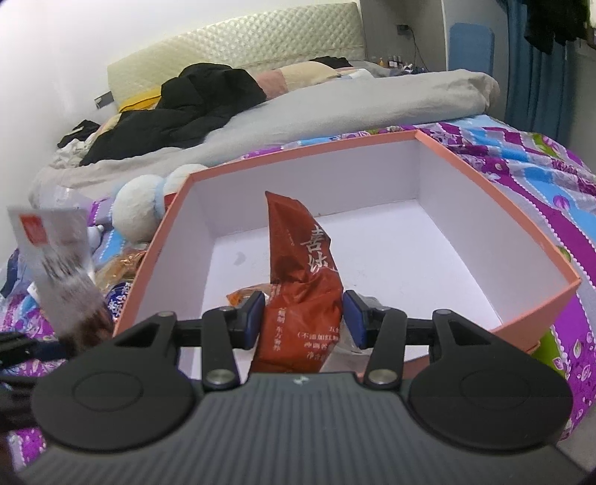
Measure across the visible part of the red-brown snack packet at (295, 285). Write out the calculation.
Actual span ≈ 3.9 cm
Edges: (271, 283), (342, 289)
Span in the image = sqrt((342 - 271)^2 + (289 - 283)^2) = 71 px
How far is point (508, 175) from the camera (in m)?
0.42
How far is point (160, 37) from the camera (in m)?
1.38
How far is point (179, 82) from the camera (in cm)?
78.3
